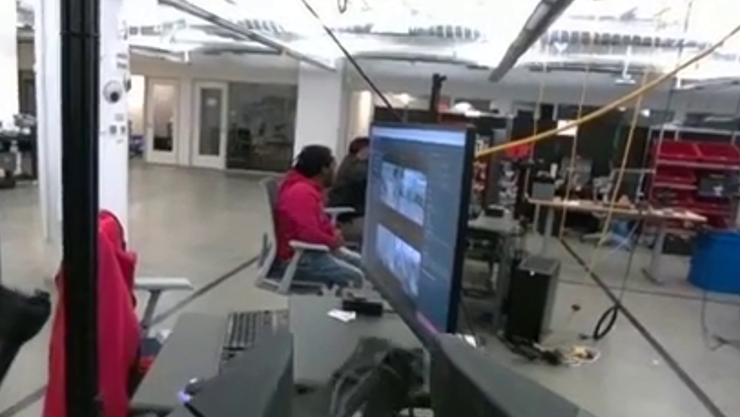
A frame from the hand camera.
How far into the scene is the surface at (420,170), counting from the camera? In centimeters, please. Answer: 123.3cm.
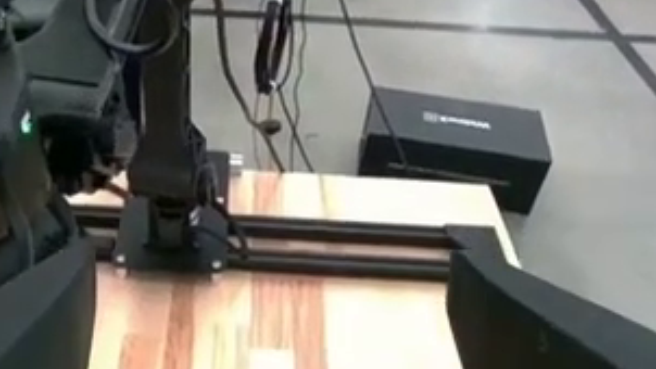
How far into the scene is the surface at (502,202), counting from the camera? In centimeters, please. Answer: 227.6cm.
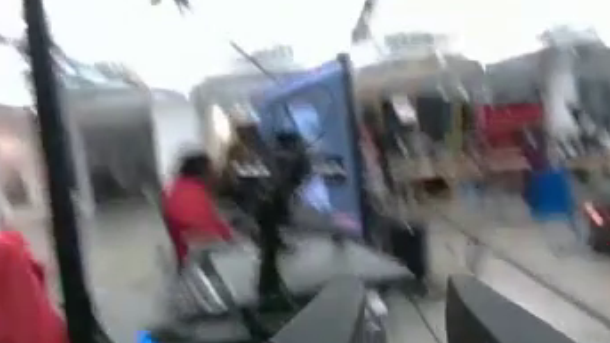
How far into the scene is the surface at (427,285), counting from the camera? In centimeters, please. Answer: 462.2cm.
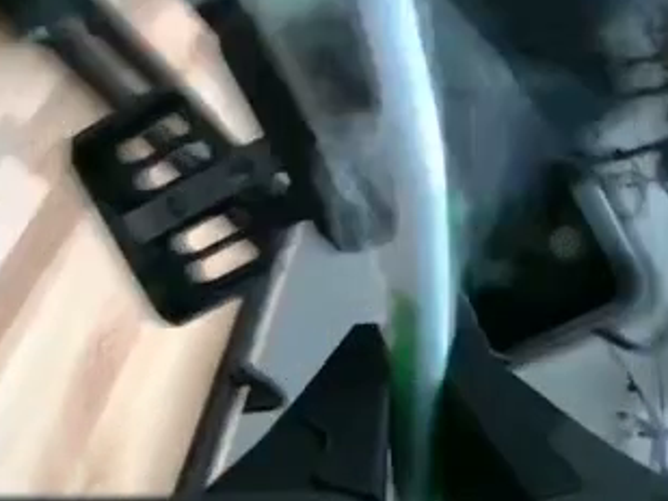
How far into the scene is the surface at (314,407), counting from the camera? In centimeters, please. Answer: 7.8cm.
